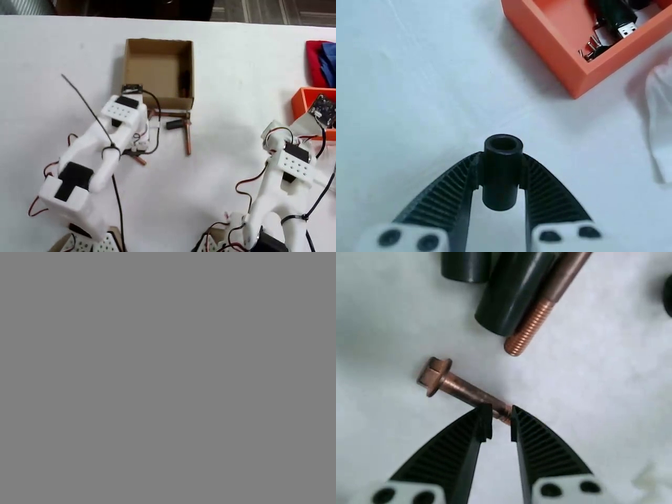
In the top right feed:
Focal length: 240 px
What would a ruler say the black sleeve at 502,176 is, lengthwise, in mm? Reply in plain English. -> It measures roughly 43mm.
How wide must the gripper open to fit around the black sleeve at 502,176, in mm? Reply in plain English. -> About 21mm, judging by the image.
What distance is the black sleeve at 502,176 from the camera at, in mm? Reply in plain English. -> I'd estimate 122mm.
